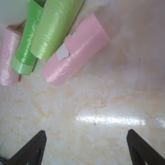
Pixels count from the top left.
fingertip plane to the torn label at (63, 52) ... 9.4 centimetres
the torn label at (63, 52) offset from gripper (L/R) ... left: 3.7 centimetres
